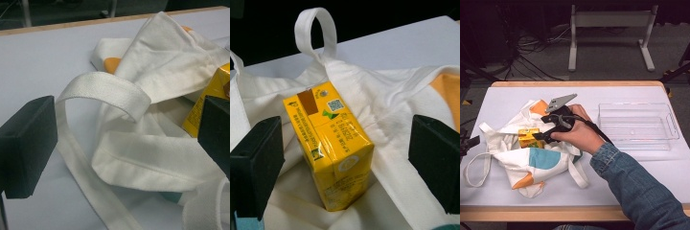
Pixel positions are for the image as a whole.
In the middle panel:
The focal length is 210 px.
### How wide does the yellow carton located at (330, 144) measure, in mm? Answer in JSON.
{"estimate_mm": 39}

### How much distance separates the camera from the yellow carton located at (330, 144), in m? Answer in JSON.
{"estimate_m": 0.126}

